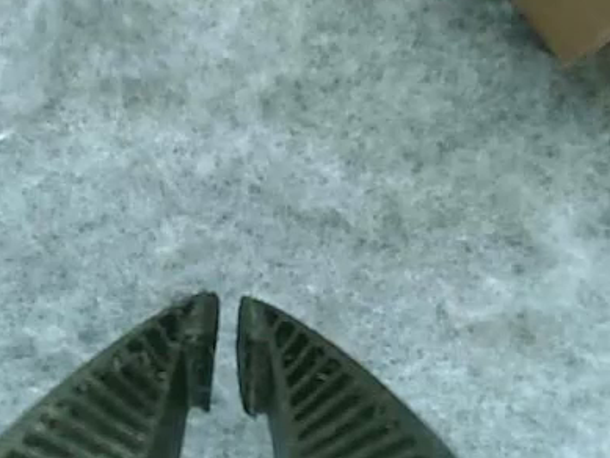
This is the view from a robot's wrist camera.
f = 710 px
Out of the point at <290, 115> and the point at <207, 303>, the one further from the camera is the point at <290, 115>.
The estimated depth of the point at <29, 303> from the camera is 5 inches.
Seen from the camera, the point at <422, 347> lies at a depth of 5 inches.
Along the camera's viewing axis, the point at <36, 46> is 6 inches out.
Of the point at <306, 355> and the point at <339, 87>, the one sitting further away is the point at <339, 87>.
